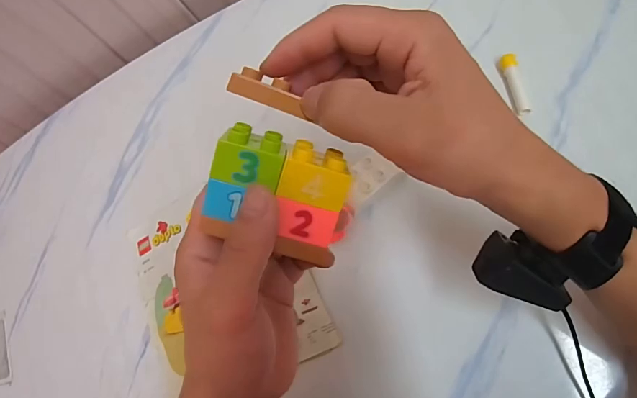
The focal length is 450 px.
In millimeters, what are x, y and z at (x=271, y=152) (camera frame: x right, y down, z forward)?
(-22, -22, 202)

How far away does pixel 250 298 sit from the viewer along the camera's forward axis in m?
0.195

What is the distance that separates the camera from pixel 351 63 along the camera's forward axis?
237 millimetres

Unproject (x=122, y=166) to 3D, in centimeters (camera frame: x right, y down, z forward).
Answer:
(-23.2, -4.0, 49.1)

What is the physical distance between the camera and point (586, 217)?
0.619ft

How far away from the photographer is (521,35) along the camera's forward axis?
0.399m

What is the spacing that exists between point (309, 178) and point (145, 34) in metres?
0.465

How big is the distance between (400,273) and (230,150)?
0.216 metres

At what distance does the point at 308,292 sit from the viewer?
38.2cm

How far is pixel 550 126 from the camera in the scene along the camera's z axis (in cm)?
35.9

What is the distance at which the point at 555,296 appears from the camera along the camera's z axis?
247mm

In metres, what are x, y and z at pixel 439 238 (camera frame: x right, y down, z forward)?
(0.101, 0.032, 0.360)

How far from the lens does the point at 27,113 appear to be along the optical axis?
61.3 centimetres

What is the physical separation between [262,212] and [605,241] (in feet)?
0.566

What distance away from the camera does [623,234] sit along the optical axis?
190 mm
